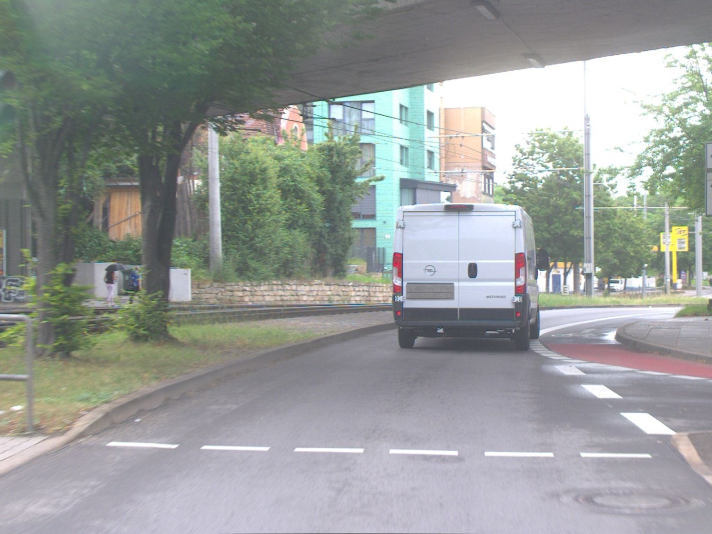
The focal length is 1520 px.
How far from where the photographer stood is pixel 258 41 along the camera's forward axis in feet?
56.3

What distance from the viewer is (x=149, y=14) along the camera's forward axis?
47.4 ft

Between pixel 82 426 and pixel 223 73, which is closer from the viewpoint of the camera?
pixel 82 426

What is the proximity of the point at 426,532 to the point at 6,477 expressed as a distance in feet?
10.0

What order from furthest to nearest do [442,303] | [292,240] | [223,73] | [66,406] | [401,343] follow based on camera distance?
1. [292,240]
2. [401,343]
3. [442,303]
4. [223,73]
5. [66,406]

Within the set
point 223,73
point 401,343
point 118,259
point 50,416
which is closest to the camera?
point 50,416

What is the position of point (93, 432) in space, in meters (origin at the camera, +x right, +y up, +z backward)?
(-2.05, -1.28, -11.91)

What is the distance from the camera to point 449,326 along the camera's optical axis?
22.2 m

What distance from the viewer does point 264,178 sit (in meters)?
74.6

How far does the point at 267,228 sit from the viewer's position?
7465 centimetres

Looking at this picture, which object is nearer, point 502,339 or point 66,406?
point 66,406

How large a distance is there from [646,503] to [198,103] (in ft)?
32.7

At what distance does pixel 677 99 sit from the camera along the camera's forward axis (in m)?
47.4

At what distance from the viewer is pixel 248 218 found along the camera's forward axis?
2939 inches

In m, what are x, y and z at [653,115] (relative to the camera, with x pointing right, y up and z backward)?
(9.35, 4.74, -48.03)

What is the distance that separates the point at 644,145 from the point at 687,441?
3849 cm

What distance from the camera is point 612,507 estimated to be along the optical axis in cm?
911

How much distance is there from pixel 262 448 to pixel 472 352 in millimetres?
11121

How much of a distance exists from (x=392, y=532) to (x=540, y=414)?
607cm

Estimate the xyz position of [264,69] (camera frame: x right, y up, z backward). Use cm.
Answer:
(-104, 222, -1721)

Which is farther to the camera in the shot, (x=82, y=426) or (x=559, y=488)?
(x=82, y=426)

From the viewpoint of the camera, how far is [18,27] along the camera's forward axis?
13114 millimetres

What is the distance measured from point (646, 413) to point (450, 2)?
17.0 meters
